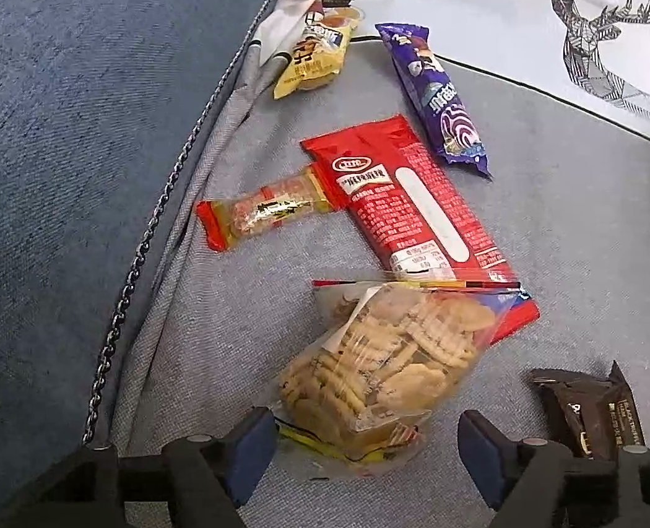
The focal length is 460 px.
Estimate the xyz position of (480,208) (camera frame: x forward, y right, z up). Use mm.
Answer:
(241, 84, 32)

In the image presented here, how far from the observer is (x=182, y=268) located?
0.203m

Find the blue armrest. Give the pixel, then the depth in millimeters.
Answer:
(42, 142), 98 millimeters

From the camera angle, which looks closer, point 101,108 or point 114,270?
point 101,108

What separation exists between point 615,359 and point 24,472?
0.259m

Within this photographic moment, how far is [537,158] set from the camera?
26.8cm

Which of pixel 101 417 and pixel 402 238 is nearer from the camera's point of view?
pixel 101 417

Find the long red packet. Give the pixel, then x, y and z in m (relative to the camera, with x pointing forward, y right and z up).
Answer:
(413,204), at (0.227, 0.044, 0.030)

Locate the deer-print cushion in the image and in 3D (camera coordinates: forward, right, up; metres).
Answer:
[599,18], at (0.344, 0.257, 0.249)

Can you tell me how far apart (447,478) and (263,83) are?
23.1 centimetres

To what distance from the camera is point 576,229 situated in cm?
24.2

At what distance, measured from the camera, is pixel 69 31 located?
101 millimetres

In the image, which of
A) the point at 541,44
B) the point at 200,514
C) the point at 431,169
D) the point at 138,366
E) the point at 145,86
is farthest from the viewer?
the point at 541,44

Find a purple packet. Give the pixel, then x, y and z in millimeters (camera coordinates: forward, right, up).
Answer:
[438,99], at (250, 64, 97)

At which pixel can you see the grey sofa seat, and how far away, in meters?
[599,241], 0.240 meters

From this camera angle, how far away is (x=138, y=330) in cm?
17.9

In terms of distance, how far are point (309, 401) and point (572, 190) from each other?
0.219 m

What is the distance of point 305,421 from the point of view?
141 mm

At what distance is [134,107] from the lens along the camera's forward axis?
14.1 cm

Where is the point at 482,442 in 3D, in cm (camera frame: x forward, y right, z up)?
(10.4, 3.9, -4.4)

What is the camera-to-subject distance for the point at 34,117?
0.308ft

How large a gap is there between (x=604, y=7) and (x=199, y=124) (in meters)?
0.396

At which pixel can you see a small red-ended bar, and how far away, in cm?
(265, 207), 21.8 cm
